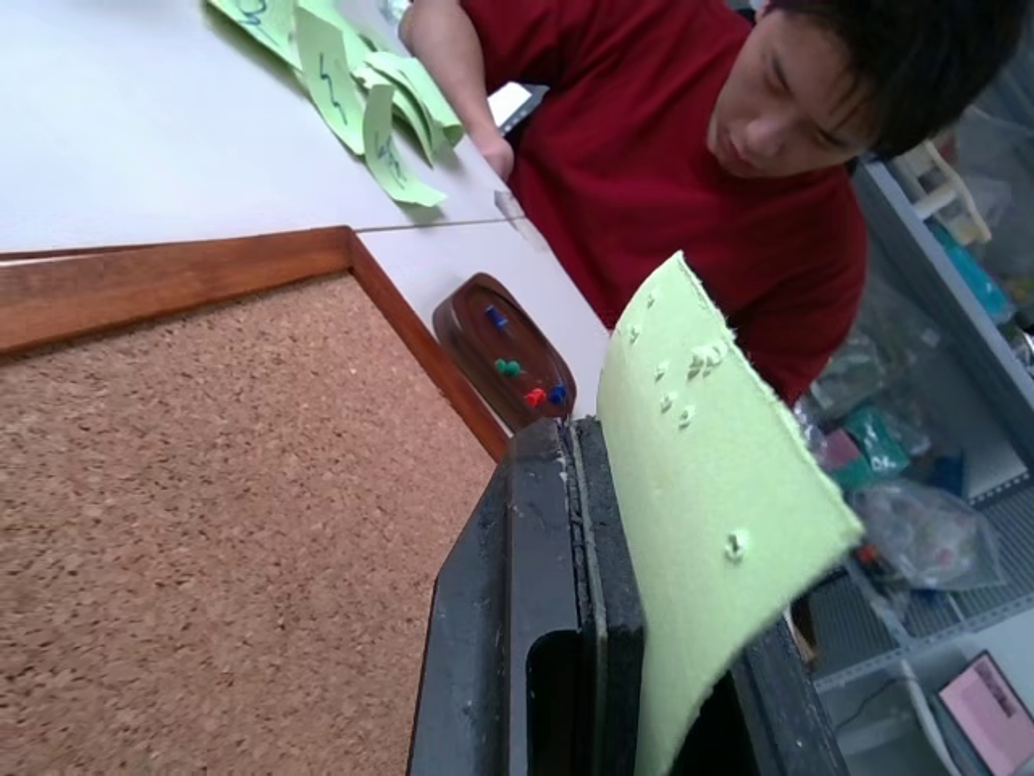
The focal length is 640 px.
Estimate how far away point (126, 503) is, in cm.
12.7
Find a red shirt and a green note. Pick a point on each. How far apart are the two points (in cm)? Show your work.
Red shirt: pixel (619, 181), depth: about 73.8 cm
Green note: pixel (385, 165), depth: about 37.2 cm
Gap across the image: about 22.4 cm
Depth gap = 73.8 - 37.2 = 36.6 cm
Straight-line distance = sqrt(gap across the image^2 + depth gap^2) = sqrt(22.4^2 + 36.6^2) = 42.9 cm
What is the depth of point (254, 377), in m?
0.17
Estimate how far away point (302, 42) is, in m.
0.34
